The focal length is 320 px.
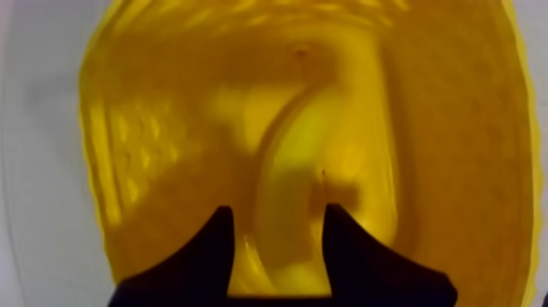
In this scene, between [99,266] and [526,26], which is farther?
[99,266]

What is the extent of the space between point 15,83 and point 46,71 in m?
0.06

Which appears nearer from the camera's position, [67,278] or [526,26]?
[526,26]

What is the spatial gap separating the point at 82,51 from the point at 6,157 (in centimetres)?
16.9

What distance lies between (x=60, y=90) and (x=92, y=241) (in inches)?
5.79

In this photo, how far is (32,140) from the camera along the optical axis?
10.18 inches

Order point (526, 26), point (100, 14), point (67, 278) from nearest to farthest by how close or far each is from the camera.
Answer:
point (526, 26) → point (100, 14) → point (67, 278)

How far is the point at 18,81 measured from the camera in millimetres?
260

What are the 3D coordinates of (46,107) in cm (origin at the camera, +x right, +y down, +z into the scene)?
(-22.7, -4.8, 25.3)

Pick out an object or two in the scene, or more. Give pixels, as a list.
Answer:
- banana [298, 175]
- basket [457, 163]

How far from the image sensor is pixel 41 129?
255 mm

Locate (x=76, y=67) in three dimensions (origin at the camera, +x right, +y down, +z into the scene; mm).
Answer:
(-184, -82, 244)

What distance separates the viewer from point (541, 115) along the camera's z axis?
7.41 inches

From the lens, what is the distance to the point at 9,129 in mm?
266

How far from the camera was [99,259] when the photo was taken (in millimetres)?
251

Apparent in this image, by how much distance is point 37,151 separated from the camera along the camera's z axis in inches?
10.15

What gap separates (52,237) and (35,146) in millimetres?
96

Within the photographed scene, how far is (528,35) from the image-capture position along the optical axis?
186 mm
